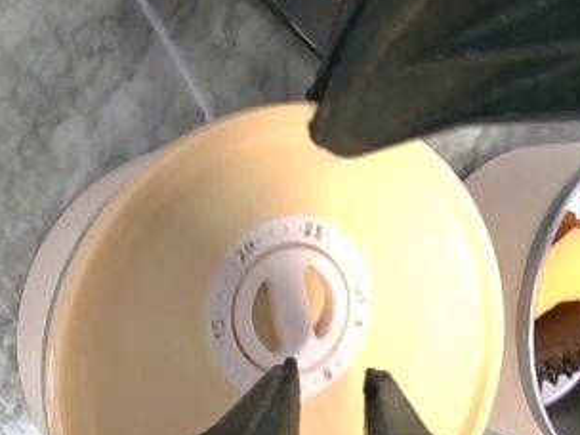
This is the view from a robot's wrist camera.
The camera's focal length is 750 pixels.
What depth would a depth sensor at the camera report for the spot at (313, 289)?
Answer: 6.8 inches
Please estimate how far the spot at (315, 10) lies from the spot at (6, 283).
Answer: 4.5 inches
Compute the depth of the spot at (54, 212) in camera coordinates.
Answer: 8.5 inches
